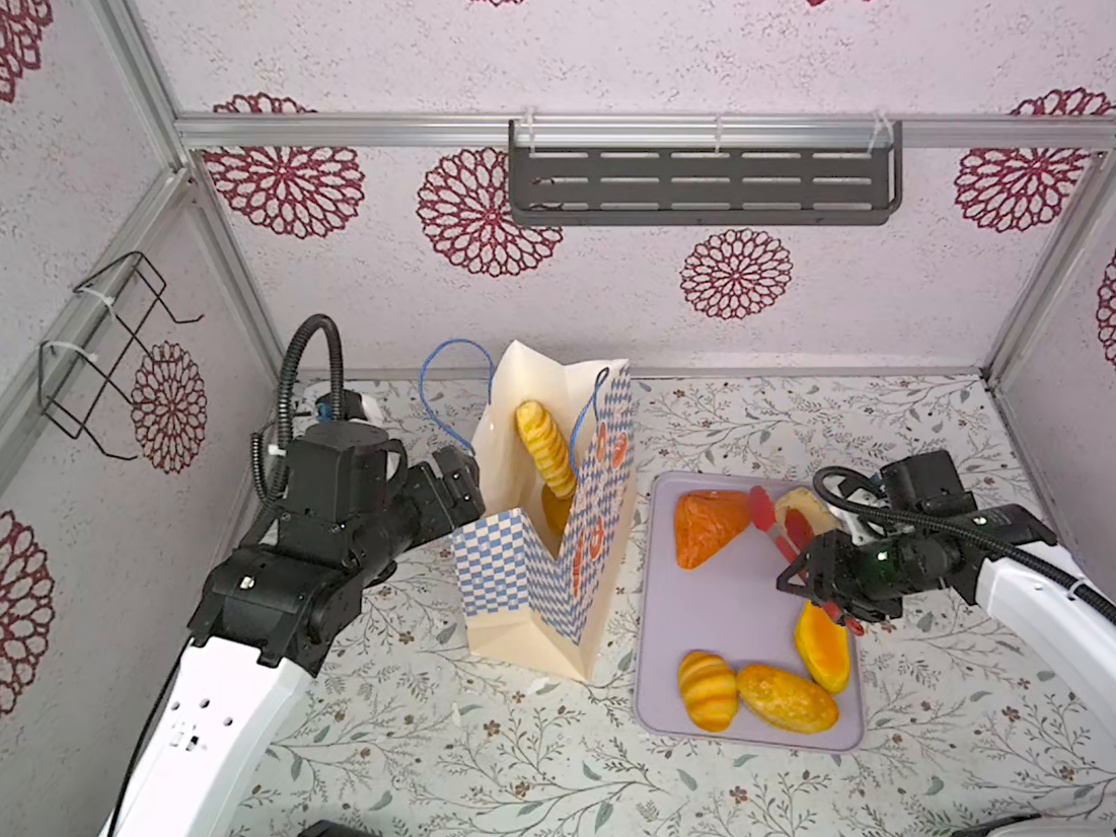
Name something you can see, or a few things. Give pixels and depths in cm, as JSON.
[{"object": "small striped fake croissant", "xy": [709, 686], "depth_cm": 86.6}, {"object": "golden oval fake roll", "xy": [784, 700], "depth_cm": 84.3}]
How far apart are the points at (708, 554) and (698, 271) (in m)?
0.43
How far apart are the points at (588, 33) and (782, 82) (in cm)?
24.4
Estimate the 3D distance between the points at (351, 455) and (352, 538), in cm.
6.1
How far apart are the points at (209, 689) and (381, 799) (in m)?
0.46
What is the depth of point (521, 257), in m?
1.12
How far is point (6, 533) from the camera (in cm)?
70.8
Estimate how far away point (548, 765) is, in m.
0.85
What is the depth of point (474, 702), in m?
0.89
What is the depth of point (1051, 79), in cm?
92.1
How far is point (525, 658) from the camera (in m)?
0.90
